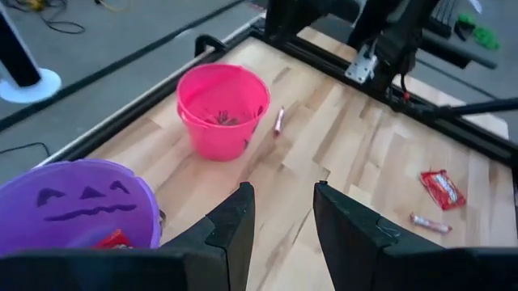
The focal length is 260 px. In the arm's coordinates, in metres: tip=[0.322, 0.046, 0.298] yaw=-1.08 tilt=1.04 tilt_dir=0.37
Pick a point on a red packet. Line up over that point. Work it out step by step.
Red packet: pixel (112, 241)
Spot straight below the gripper: below the image
Error right in the image ~ -0.156 m
Error up in the image ~ 0.067 m
Image right, in the arm's axes = (cos(yaw), sin(yaw)) = (cos(-1.08), sin(-1.08)) = (0.471, -0.882)
Image up, in the arm's axes = (-sin(yaw), cos(yaw)) = (0.882, 0.471)
Move = error right * image right + error up * image up = -0.156 * (0.471, -0.882) + 0.067 * (0.882, 0.471) = (-0.014, 0.169) m
Target = tip + move = (0.322, 0.046) + (-0.014, 0.169) = (0.308, 0.215) m
Length of the move = sqrt((-0.014)**2 + 0.169**2) = 0.170 m
Lined up before the move (within 0.02 m)? 0.170 >= 0.02, so no
